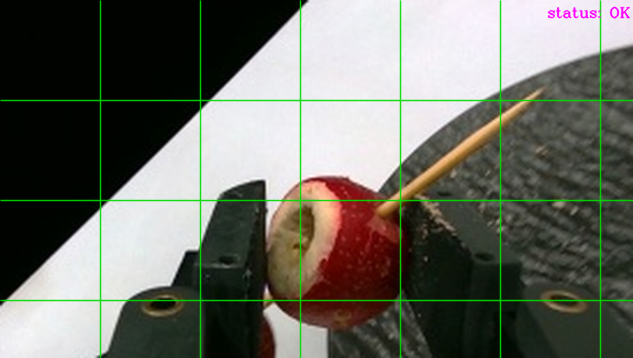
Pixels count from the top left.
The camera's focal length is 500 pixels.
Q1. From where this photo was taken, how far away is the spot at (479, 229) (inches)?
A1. The camera is 3.2 in from the spot at (479, 229).

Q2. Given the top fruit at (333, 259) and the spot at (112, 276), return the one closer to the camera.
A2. The top fruit at (333, 259) is in front.

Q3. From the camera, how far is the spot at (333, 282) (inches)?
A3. About 3.5 in from the camera.

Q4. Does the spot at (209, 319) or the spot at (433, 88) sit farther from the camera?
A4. The more distant is the spot at (433, 88).

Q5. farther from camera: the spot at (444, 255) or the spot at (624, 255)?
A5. It's the spot at (624, 255).

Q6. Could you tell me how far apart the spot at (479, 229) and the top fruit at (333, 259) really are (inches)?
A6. 1.0 in or so.

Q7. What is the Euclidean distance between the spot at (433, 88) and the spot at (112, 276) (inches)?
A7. The distance is about 10.7 in.

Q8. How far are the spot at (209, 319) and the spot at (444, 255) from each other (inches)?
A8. Close to 1.5 in.

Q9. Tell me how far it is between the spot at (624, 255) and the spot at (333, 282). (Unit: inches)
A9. Around 5.0 in.

